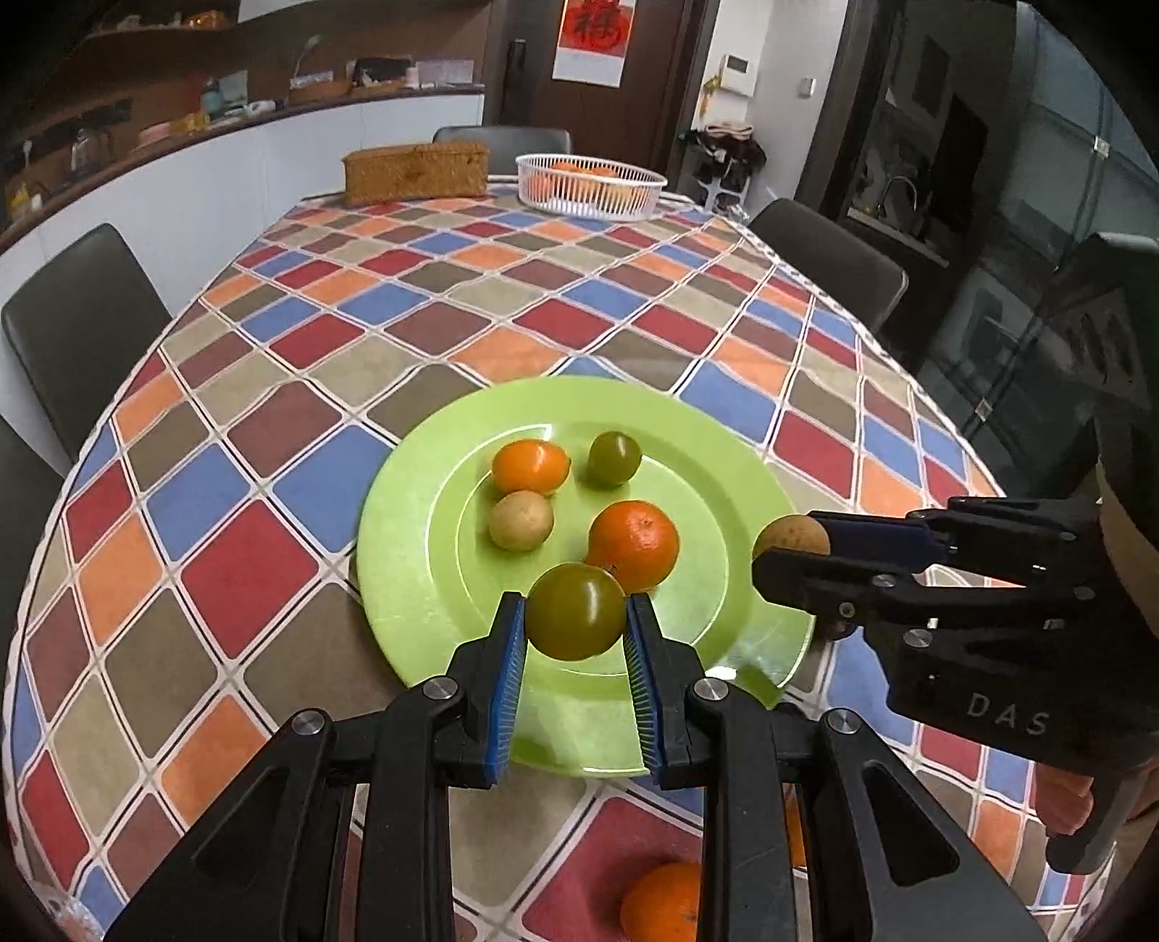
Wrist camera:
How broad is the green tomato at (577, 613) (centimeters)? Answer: 2.6 centimetres
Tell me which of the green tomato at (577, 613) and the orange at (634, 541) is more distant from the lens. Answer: the orange
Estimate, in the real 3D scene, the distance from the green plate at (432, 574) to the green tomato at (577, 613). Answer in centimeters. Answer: 9.4 centimetres
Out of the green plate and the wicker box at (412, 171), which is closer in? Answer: the green plate
